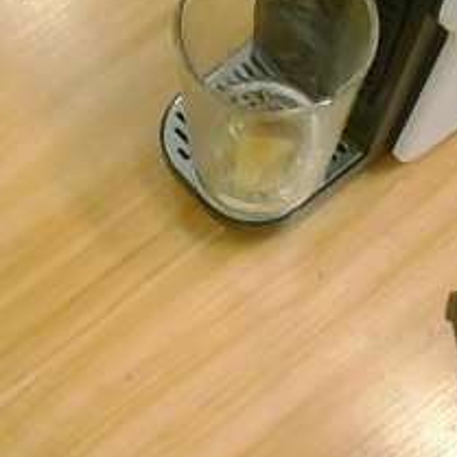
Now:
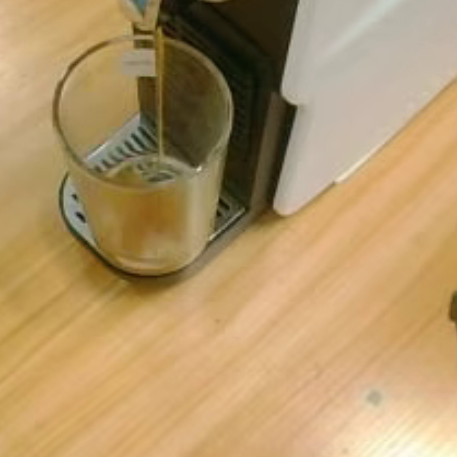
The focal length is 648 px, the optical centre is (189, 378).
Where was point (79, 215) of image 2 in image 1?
[181, 151]
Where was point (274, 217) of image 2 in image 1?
[392, 163]
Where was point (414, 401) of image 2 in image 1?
out of view
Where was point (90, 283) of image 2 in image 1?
[187, 226]
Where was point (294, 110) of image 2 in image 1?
[445, 37]
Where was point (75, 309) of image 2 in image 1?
[170, 254]
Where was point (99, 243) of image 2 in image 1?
[203, 181]
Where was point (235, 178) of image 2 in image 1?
[356, 116]
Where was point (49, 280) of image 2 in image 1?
[144, 221]
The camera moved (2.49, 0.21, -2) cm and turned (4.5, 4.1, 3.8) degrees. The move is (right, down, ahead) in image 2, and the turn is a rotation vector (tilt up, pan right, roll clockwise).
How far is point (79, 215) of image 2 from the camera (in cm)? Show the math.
In image 1: (181, 151)
Lens distortion: small
With the camera's turn undone = (181, 151) rotated by (-4.5, -4.1, -3.8) degrees = (122, 208)
Disparity in x = 122 - 79 = 43 px
Pixels from centre = 122 - 189 = -67 px
Depth = (focal length * move right - pixels from centre * move ahead) / disparity = (648 * 2.49 - (-67) * (-2)) / 43 = (1613.52 - 134) / 43 = 1479.52 / 43 = 34.4 cm
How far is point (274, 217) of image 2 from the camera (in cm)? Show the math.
In image 1: (392, 163)
Lens distortion: small
With the camera's turn undone = (392, 163) rotated by (-4.5, -4.1, -3.8) degrees = (326, 211)
Disparity in x = 326 - 274 = 52 px
Pixels from centre = 326 - 189 = 137 px
Depth = (focal length * move right - pixels from centre * move ahead) / disparity = (648 * 2.49 - 137 * (-2)) / 52 = (1613.52 - (-274)) / 52 = 1887.52 / 52 = 36.3 cm
